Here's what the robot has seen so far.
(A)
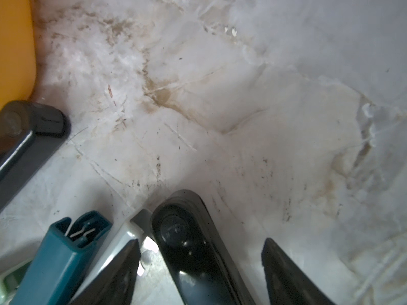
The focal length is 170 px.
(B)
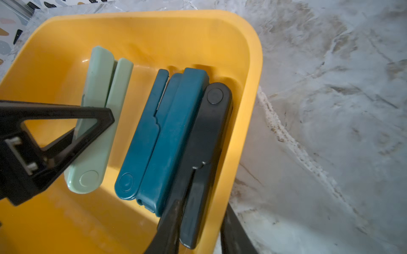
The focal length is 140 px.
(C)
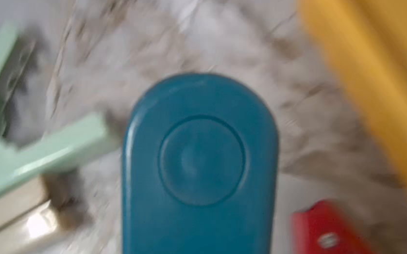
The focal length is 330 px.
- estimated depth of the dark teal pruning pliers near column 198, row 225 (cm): 6.5
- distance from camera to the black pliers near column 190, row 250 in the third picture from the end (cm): 9.0
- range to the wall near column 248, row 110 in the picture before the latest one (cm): 8.7
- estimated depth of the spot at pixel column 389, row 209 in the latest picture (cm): 19.4
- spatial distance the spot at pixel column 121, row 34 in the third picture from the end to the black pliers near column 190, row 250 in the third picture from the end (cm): 14.8
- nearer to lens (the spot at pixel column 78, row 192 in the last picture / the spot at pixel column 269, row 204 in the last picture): spot at pixel column 269, row 204 in the last picture
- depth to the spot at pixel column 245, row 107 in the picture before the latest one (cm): 8.7
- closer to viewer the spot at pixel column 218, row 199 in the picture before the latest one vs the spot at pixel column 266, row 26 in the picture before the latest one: spot at pixel column 218, row 199 in the picture before the latest one
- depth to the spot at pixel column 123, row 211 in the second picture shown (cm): 16.7
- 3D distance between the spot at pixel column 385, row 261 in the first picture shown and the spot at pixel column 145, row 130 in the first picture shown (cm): 17.4
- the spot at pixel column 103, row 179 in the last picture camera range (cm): 22.0
